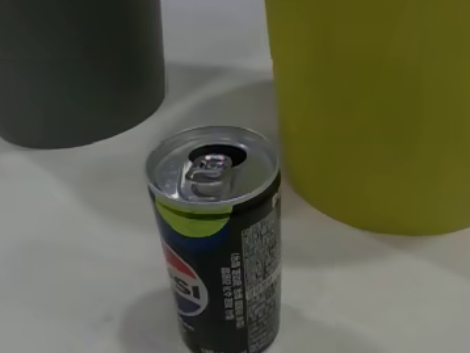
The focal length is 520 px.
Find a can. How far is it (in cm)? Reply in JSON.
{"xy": [217, 210], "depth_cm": 18.3}
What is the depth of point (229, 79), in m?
0.469
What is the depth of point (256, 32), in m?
0.545
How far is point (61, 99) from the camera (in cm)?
37.6
